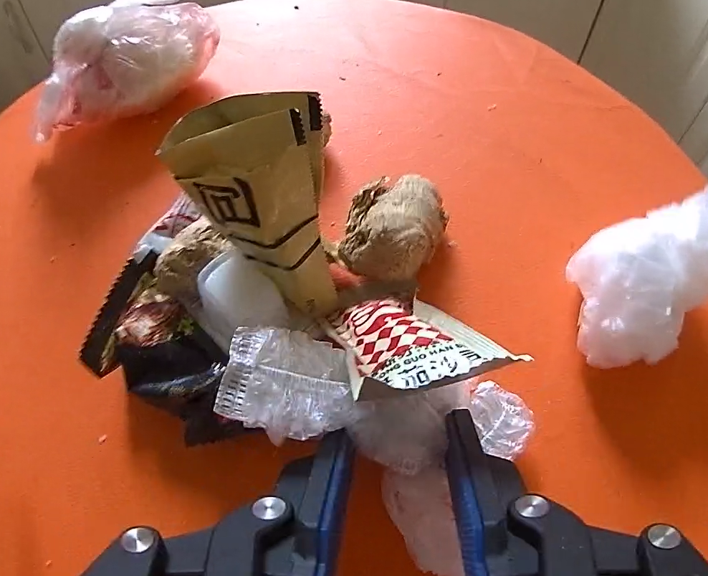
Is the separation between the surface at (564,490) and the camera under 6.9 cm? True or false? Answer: false
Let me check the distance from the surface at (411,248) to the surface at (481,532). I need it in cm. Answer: ~9.6 cm
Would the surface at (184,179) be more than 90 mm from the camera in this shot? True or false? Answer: true
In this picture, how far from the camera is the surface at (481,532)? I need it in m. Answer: ~0.070 m
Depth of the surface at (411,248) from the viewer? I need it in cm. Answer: ~14.6 cm
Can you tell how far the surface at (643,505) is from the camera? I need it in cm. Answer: ~11.9 cm
